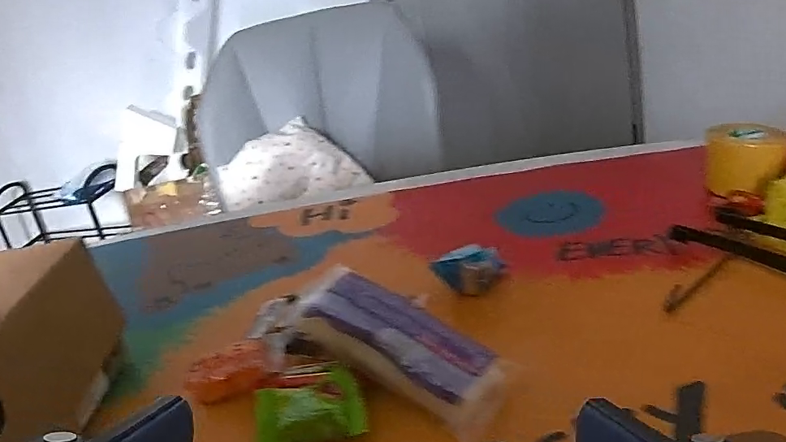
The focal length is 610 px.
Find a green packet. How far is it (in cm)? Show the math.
Position in the image: (310, 411)
Edges: (255, 426), (362, 396)
Span in the image = sqrt((362 - 255)^2 + (426 - 396)^2) = 111 px
Real span ≈ 6.1 cm
Distance from the camera = focal length * real span / span in the image = 610 * 6.1 / 111 = 33.5 cm
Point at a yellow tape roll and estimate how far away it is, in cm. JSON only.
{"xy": [744, 155], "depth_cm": 44.3}
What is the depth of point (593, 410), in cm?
11.7
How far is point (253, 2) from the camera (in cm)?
194.3
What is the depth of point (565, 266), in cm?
43.6
